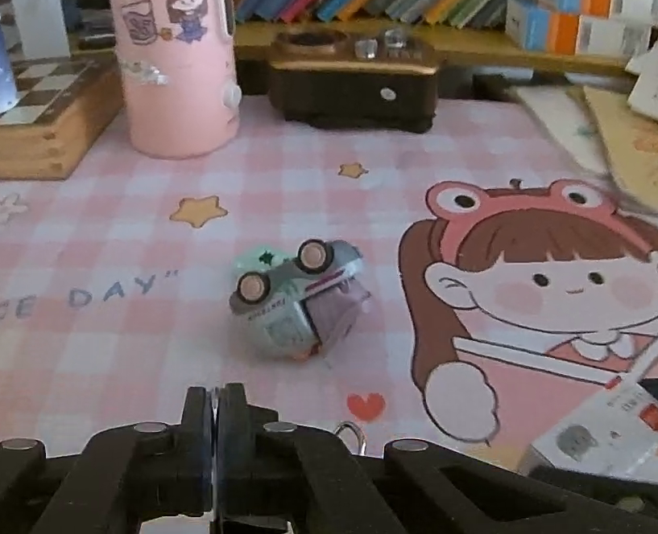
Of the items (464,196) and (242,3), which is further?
(242,3)

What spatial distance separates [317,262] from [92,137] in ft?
0.89

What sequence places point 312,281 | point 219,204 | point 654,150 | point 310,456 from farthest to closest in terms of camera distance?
point 654,150, point 219,204, point 312,281, point 310,456

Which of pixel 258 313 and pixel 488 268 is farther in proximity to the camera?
pixel 488 268

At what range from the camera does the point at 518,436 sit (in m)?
0.24

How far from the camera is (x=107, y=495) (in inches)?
2.86

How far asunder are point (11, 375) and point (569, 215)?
34.2cm

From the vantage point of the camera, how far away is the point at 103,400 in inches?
9.81

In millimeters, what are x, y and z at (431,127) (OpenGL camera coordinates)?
(83, 109, -464)

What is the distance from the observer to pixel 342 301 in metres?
0.25

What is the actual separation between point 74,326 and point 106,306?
21mm

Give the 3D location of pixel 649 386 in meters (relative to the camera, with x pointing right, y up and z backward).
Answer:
(0.115, -0.042, -0.189)

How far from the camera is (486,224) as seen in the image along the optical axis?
363 mm

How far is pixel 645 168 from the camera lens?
16.22 inches

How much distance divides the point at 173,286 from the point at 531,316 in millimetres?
188

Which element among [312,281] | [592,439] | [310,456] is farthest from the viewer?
[312,281]

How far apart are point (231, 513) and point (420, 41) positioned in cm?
45.0

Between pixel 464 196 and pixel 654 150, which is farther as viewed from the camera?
pixel 654 150

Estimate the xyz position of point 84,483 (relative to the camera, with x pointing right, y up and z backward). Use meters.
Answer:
(-0.033, -0.031, -0.075)

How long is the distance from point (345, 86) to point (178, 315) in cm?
22.9

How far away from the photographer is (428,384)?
0.27 meters

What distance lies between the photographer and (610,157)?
416mm

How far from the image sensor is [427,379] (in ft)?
0.88
